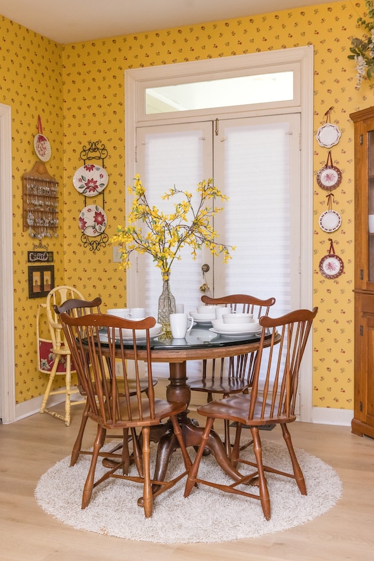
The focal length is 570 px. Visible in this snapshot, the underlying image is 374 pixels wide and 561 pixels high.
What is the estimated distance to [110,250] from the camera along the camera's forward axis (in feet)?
14.9

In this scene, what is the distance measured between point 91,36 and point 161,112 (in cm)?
82

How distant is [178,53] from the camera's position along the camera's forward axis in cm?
427

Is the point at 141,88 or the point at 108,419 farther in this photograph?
the point at 141,88

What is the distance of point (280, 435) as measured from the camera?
145 inches

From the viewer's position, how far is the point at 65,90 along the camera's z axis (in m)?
4.68

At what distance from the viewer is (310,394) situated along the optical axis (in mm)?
4002

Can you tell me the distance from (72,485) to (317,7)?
339 cm

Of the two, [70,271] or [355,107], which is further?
[70,271]

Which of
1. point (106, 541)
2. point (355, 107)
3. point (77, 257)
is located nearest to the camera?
point (106, 541)

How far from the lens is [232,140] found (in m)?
4.16

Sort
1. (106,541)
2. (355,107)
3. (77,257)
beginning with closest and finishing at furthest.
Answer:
(106,541) < (355,107) < (77,257)

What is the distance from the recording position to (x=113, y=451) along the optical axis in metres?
3.27

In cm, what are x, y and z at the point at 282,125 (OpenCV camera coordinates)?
(67, -109, 403)

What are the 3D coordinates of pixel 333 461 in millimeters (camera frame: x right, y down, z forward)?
(814, 1007, 3191)

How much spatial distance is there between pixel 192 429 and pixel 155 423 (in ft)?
1.62

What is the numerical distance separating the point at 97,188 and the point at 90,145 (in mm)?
366

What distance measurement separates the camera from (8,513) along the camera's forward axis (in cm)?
257

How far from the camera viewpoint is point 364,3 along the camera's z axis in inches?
147

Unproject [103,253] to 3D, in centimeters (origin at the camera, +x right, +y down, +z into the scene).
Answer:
(-67, -22, 458)

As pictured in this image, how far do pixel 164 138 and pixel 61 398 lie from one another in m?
2.21

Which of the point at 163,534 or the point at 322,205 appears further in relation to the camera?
the point at 322,205

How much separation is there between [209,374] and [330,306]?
1.02 metres
